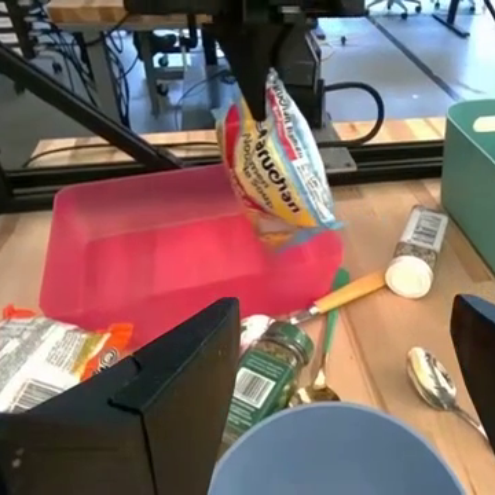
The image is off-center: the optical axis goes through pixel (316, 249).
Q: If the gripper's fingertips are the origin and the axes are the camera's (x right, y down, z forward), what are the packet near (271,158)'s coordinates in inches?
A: (-1.7, -3.2, 9.0)
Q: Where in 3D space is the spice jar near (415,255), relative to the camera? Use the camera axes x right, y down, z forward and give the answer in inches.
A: (3.9, 0.5, 17.4)
